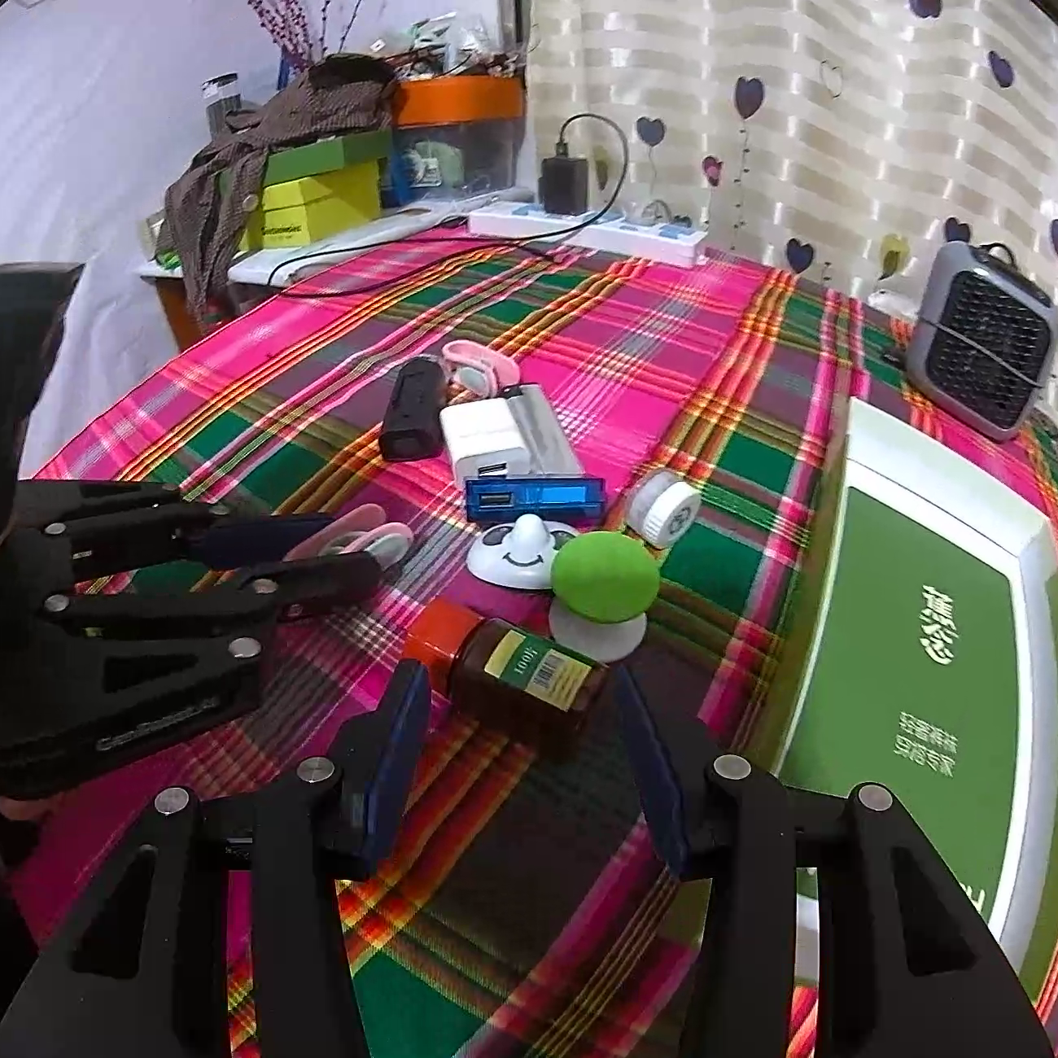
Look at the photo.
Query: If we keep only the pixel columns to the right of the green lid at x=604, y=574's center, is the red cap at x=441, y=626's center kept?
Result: no
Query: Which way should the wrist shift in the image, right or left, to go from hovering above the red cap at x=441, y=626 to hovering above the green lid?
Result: right
